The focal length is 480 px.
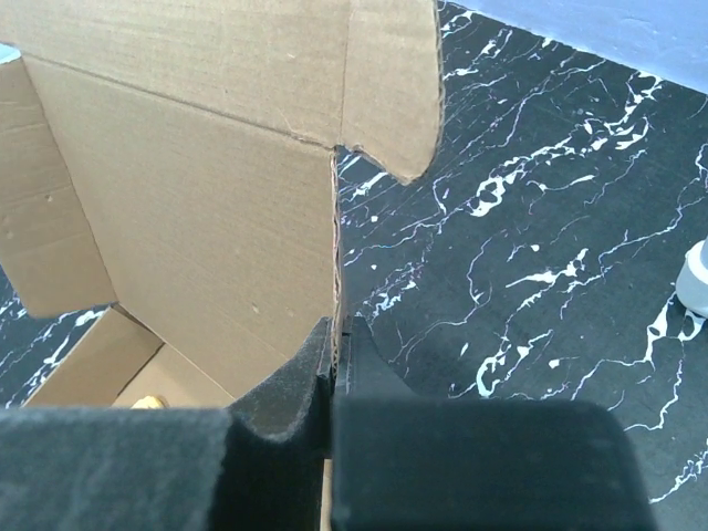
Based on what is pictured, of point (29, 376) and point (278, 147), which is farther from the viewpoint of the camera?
point (29, 376)

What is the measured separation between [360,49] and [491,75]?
0.405 meters

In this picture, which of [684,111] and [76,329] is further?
[76,329]

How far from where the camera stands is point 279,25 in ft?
0.406

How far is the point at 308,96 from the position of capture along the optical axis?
5.01 inches

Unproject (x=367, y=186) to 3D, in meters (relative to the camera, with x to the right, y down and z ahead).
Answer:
(0.013, -0.072, 0.442)

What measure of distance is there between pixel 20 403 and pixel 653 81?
630mm

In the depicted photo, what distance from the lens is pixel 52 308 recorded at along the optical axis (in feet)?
1.039

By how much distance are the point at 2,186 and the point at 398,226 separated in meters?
0.272

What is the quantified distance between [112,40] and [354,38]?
0.121m

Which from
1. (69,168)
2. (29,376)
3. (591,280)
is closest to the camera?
(69,168)

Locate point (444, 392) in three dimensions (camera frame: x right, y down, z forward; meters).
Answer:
(0.062, 0.086, 0.325)

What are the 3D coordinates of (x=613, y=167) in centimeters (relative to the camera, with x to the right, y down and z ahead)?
(20.5, -7.7, 37.2)

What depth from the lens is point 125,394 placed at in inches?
15.79

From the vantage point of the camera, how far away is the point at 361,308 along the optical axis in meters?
0.378

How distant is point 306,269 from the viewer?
17.1 cm

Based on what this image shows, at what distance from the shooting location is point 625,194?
356 mm

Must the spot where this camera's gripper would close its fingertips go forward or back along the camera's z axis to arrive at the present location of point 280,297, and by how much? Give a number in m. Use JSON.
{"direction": "forward", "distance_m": 0.045}

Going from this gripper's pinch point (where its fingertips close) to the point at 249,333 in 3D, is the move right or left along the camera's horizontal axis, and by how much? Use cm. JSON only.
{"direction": "left", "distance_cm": 4.6}

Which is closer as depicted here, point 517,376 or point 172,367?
point 517,376

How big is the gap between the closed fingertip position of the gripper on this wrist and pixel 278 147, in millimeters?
58

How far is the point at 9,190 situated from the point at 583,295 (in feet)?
1.193

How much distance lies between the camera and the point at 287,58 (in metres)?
0.127

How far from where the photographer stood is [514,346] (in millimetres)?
325

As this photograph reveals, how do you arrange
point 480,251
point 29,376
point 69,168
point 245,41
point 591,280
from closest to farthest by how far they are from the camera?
point 245,41, point 69,168, point 591,280, point 480,251, point 29,376

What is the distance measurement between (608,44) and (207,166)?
0.408m

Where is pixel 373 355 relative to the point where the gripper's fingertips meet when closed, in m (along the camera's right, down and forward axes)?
(0.008, 0.001, -0.043)
